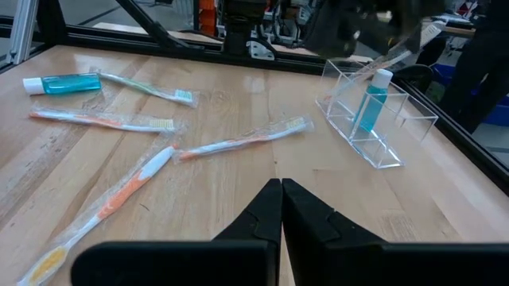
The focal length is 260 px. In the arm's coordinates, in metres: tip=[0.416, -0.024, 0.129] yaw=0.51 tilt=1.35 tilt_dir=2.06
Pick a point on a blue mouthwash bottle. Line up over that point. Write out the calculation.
Blue mouthwash bottle: at (371, 102)
Going straight down, the gripper lands: below the picture
Offset right in the picture ≈ 0.162 m
Offset up in the picture ≈ 0.260 m
Picture right, in the arm's axes = (cos(yaw), sin(yaw)) = (cos(0.51), sin(0.51)) = (0.873, 0.488)
Picture up, in the arm's axes = (-sin(yaw), cos(yaw)) = (-0.488, 0.873)
Move = offset right × picture right + offset up × picture up = 0.162 × (0.873, 0.488) + 0.260 × (-0.488, 0.873) = (0.015, 0.306) m
Goal = tip + move = (0.416, -0.024) + (0.015, 0.306) = (0.431, 0.282) m
Length of the move = √(0.015² + 0.306²) = 0.306 m
Lined up to begin with (within 0.02 m)? 0.306 ≥ 0.02, so no
